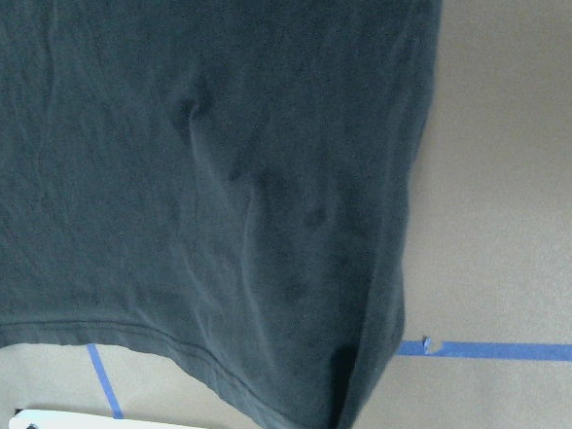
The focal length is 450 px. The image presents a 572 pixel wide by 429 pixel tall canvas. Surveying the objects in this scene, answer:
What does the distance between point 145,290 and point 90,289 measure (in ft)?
0.163

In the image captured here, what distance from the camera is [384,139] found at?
219 mm

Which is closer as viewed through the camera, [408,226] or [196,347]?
[408,226]

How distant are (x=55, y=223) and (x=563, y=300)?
32.2 cm

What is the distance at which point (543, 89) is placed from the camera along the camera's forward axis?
192 millimetres

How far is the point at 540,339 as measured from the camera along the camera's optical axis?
0.751 feet

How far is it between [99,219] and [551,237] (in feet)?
0.885

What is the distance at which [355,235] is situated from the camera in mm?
233

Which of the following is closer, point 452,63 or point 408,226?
point 452,63

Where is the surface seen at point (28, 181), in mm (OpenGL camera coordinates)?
(-183, 23, -322)

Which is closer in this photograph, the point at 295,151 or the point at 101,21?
the point at 295,151

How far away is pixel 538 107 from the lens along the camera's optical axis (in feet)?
0.640

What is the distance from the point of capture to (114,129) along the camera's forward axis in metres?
0.279

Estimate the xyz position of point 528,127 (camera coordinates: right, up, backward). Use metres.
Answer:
(0.108, 0.039, -0.199)

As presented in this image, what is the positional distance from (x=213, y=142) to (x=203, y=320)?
0.115 meters

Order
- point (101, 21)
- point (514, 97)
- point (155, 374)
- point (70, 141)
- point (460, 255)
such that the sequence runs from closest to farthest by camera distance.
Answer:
point (514, 97)
point (460, 255)
point (101, 21)
point (70, 141)
point (155, 374)

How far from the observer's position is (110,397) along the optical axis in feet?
1.238

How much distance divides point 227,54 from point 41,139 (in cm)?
15.3

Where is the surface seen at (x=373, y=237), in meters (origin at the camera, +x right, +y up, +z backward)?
(0.045, -0.012, -0.232)

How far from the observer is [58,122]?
0.964 ft

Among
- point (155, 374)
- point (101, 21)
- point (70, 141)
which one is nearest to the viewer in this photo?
point (101, 21)

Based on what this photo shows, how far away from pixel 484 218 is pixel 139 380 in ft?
0.932

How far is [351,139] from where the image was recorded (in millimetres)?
223
